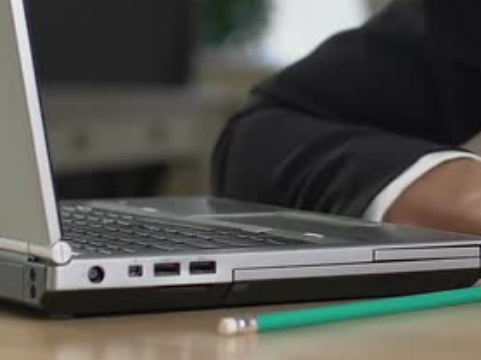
I want the one farther from the camera, the shirt cuff at [409, 180] or the laptop keyboard at [153, 234].
shirt cuff

distance from camera to the green pencil at [355, 310], in feet? Just the number.
4.8

